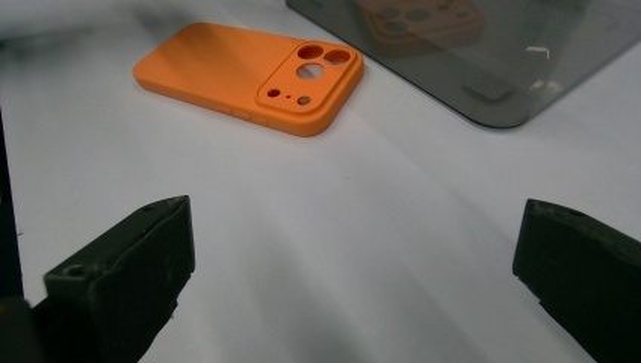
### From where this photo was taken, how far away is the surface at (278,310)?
12.9 centimeters

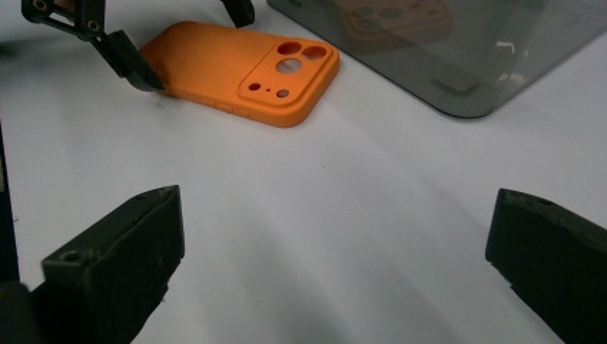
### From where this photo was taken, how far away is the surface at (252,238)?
14.5 centimeters

